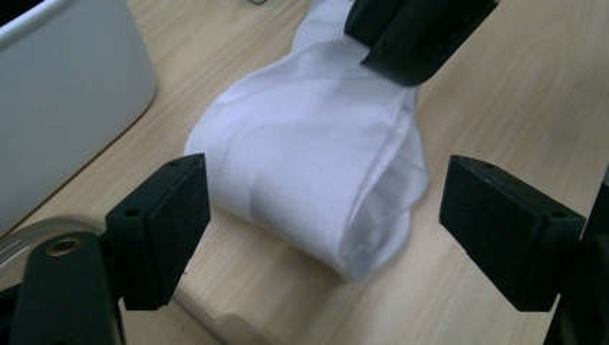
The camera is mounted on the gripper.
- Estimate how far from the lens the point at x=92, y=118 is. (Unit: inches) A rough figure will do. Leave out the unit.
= 6
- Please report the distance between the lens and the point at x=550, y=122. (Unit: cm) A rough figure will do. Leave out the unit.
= 19
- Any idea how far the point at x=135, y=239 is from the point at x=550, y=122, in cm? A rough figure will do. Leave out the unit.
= 23
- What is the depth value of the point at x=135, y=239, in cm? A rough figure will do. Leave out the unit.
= 7
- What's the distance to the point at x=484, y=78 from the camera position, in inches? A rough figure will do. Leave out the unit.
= 8
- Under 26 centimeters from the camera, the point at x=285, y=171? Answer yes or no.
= yes
